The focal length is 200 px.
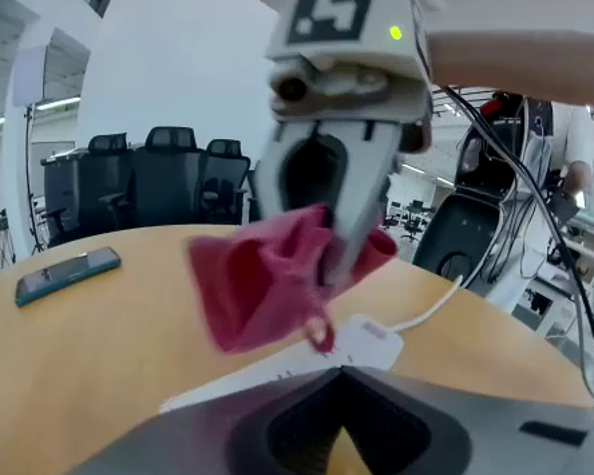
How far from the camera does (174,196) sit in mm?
1435

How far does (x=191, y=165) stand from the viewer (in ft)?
4.771

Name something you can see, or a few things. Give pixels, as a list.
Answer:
- cloth (268, 277)
- power strip (360, 340)

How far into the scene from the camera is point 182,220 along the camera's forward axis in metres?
1.475

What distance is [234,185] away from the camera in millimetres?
2096

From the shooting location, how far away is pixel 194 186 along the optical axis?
148.4 centimetres

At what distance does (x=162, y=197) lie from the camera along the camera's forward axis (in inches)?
55.28

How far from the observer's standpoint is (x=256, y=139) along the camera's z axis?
265.8cm
